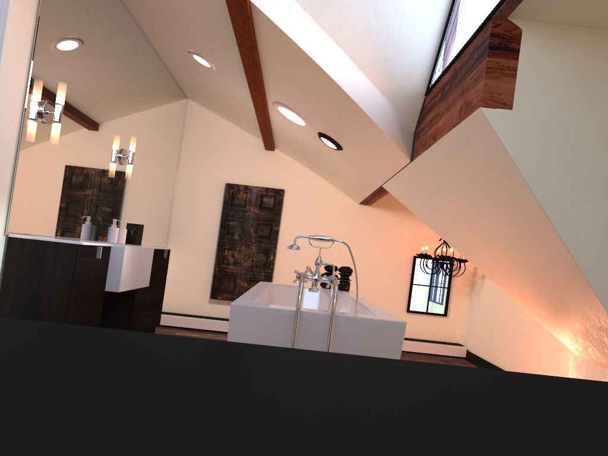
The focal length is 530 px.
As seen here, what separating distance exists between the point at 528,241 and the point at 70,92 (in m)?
2.60

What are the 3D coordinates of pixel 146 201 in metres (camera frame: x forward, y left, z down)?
(4.82, 1.44, -0.43)

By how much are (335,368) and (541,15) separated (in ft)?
6.48

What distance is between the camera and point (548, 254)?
2.22 meters

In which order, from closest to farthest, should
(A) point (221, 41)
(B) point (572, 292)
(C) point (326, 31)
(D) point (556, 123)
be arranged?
(D) point (556, 123) < (B) point (572, 292) < (C) point (326, 31) < (A) point (221, 41)

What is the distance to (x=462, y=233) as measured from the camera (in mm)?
3107

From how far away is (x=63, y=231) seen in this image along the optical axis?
3174 millimetres

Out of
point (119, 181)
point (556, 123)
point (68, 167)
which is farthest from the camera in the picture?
point (119, 181)

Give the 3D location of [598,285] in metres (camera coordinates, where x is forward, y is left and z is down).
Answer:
(2.04, -1.14, 0.14)

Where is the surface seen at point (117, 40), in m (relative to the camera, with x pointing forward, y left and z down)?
(3.65, 1.30, -1.45)

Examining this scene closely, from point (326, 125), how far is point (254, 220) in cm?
218

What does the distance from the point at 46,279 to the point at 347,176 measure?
2998mm

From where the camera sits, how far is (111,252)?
299cm

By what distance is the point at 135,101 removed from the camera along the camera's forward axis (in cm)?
417

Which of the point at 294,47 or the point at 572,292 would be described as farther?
the point at 294,47

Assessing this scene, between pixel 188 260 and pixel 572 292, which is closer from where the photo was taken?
pixel 572 292

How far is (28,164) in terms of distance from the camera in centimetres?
268

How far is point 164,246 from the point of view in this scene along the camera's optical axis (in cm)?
569

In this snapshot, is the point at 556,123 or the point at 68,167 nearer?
the point at 556,123

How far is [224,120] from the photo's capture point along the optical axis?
19.3 feet

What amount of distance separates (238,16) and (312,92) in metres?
0.78

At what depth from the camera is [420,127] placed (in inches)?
124

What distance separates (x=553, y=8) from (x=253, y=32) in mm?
1498
